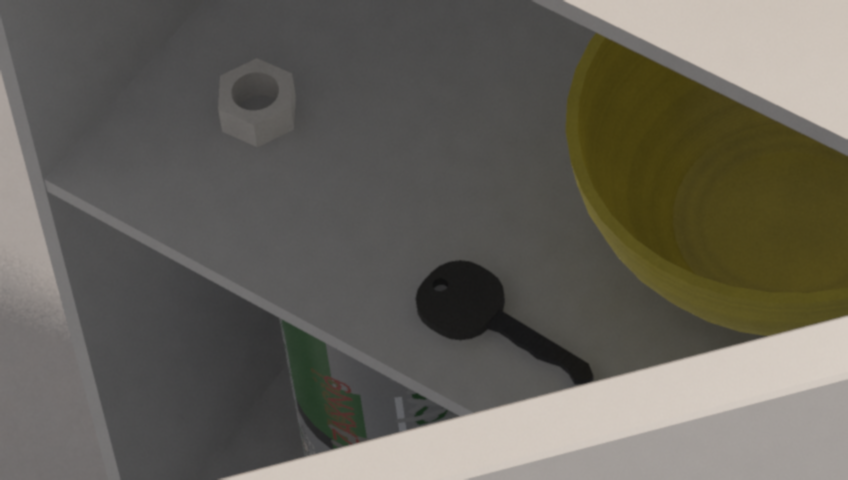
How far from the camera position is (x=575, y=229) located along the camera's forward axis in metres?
0.99

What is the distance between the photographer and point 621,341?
0.97 metres

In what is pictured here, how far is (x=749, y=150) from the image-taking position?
99.8 cm

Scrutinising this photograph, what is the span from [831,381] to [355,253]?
275mm

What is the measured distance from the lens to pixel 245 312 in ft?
3.80

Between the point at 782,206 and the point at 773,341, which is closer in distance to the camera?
the point at 773,341

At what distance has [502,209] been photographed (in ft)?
3.27

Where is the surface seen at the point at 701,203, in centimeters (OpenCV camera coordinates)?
(7.2, -0.9, 98.9)

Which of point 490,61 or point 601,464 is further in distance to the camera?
point 490,61

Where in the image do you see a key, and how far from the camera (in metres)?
[483, 312], 0.976 metres

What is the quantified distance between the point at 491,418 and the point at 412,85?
297 millimetres

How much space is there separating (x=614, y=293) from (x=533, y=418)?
246 mm

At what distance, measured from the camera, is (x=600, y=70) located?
0.97 m

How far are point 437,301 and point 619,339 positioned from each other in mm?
48

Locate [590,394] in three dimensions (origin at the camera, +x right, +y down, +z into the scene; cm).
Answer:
(3.2, 3.0, 73.8)

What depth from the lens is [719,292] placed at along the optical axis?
3.020ft

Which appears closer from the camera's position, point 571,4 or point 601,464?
point 601,464

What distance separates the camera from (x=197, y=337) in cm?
113.8
